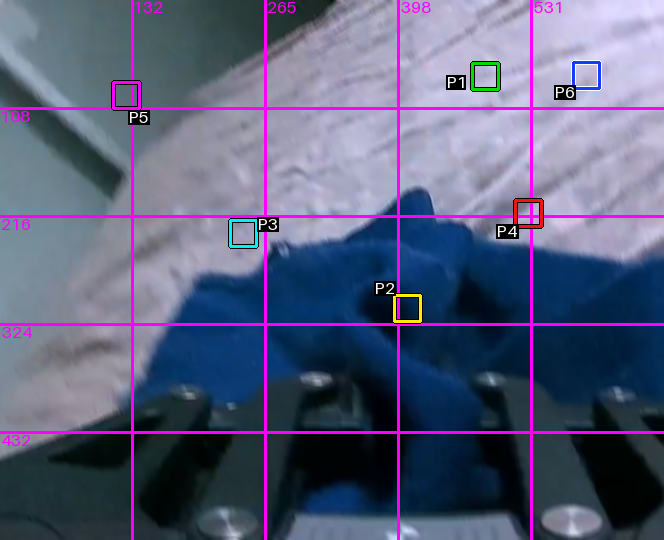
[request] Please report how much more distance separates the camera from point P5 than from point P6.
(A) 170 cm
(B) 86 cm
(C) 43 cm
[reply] (B) 86 cm
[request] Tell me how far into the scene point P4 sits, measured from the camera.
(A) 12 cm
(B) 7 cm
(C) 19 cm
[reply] (C) 19 cm
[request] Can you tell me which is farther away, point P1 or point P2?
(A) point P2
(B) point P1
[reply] (B) point P1
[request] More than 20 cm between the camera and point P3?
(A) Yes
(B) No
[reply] (A) Yes
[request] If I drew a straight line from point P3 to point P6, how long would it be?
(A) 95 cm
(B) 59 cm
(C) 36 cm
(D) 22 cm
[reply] (D) 22 cm
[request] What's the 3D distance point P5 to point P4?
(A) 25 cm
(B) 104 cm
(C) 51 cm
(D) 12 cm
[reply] (B) 104 cm
